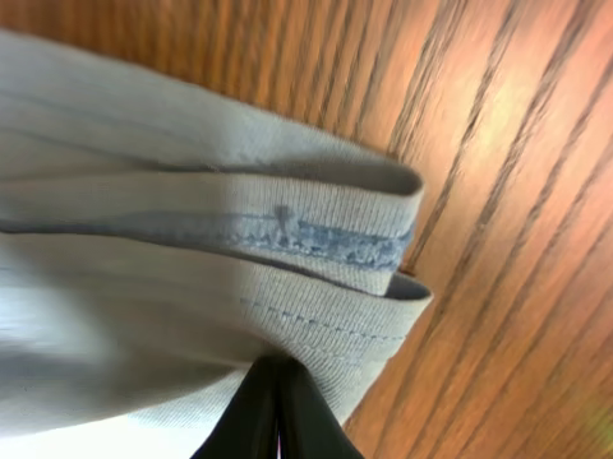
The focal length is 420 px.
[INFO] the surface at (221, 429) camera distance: 6.1 centimeters
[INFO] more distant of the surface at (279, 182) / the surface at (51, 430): The surface at (51, 430)
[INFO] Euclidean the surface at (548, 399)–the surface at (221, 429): 11.2 centimeters
